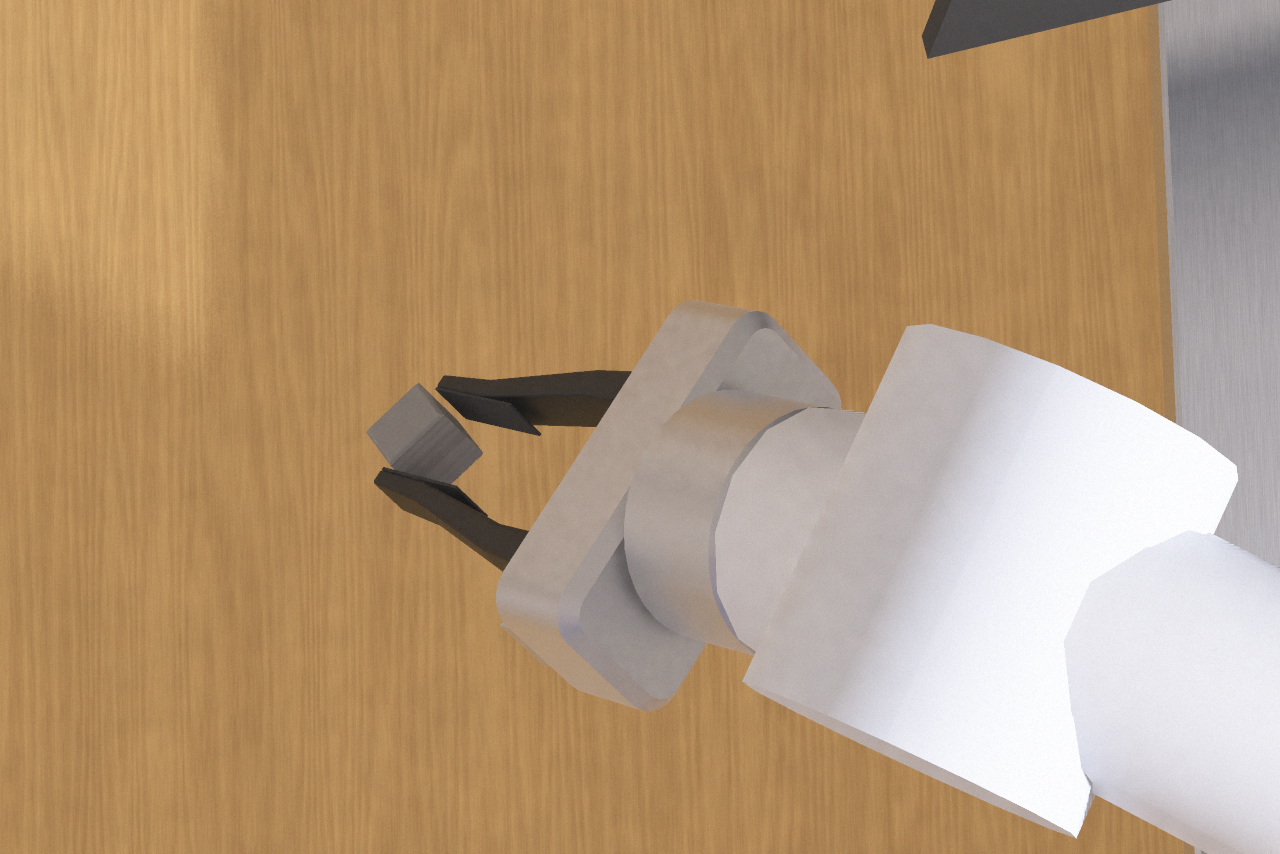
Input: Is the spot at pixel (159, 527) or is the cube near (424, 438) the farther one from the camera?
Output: the spot at pixel (159, 527)
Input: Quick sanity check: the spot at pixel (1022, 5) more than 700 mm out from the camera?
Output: yes
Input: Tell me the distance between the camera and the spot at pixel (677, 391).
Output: 1005 mm
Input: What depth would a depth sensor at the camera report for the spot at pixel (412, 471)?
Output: 1104 mm
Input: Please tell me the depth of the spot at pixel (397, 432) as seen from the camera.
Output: 1106 mm
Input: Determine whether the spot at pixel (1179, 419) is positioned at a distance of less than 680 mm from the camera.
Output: no
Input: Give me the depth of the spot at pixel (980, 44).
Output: 1146 mm
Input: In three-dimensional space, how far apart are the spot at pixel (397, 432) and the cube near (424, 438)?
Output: 11 mm
